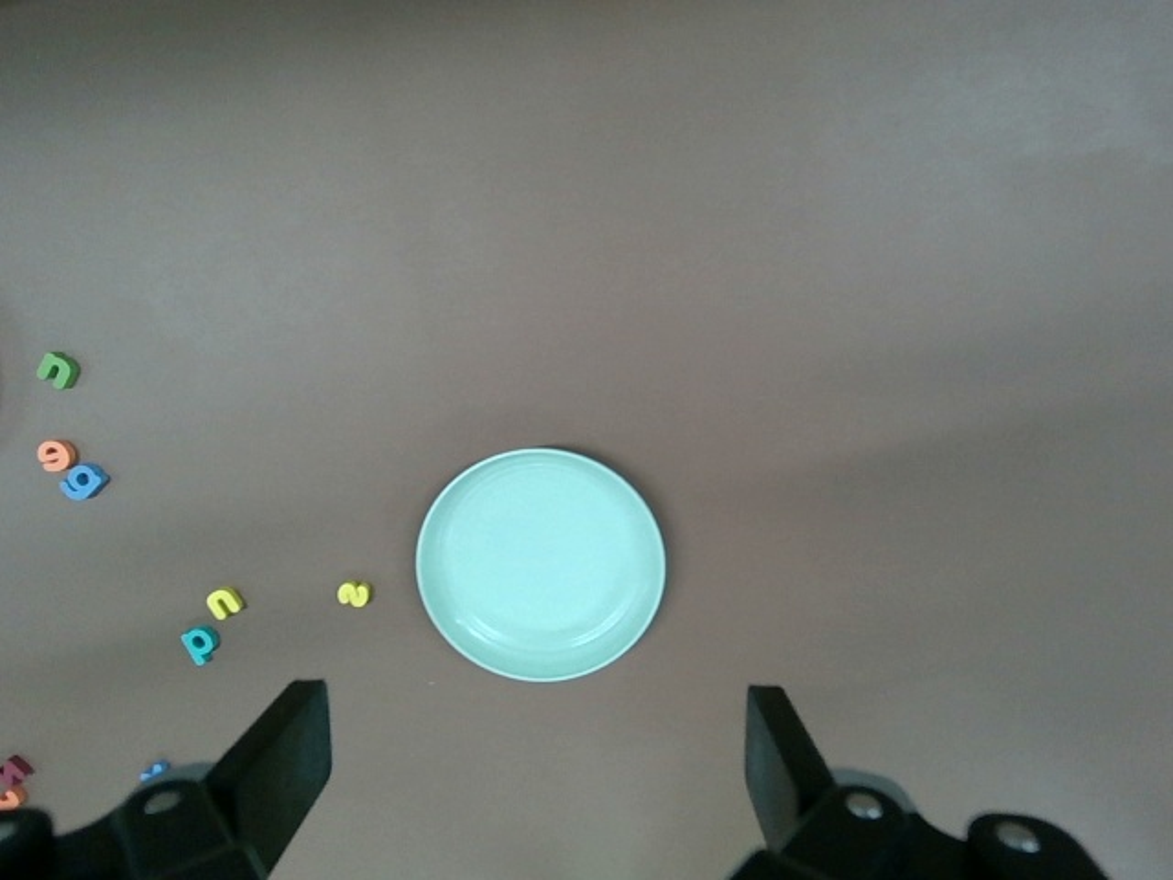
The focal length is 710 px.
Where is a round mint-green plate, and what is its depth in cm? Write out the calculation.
Position in the image: (539, 554)
Edges: (416, 565), (664, 565)
Apparent size = 664 - 416 = 248 px
Physical size ≈ 19.8 cm
Depth = focal length * physical size / apparent size = 710 * 19.8 / 248 = 56.7 cm
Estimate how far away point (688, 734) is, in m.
0.62
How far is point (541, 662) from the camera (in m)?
0.59
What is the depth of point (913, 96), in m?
0.51
